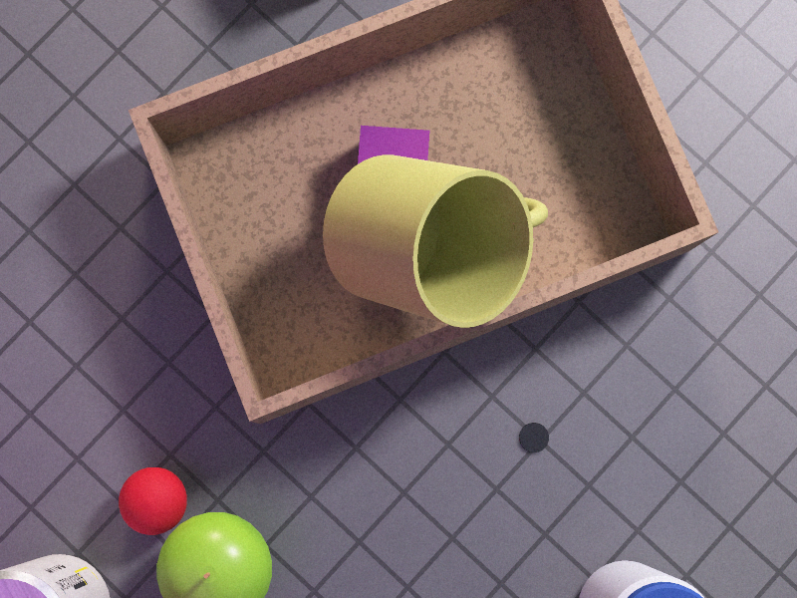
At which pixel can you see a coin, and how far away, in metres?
[534, 438], 0.840 metres

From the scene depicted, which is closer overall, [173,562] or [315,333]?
[173,562]

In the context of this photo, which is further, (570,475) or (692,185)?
(570,475)

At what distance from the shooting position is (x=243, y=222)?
85.2 cm

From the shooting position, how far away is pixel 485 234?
785 mm

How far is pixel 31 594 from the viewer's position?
70.6cm

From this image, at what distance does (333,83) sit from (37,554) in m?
0.36

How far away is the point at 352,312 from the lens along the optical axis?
2.778 feet

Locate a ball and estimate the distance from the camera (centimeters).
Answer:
(152, 500), 79.3 centimeters

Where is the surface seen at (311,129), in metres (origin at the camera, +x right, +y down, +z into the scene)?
(-0.057, -0.111, 0.860)

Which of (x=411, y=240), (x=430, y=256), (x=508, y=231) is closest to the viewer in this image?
(x=411, y=240)

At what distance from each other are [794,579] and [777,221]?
230mm

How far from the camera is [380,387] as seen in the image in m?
0.84

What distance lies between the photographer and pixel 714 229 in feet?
2.57

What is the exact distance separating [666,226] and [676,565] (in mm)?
217

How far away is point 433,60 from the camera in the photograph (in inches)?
34.13

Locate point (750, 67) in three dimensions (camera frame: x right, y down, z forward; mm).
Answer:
(234, -154, 873)

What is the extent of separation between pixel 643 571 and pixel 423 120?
319mm

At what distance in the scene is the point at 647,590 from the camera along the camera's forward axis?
27.80 inches
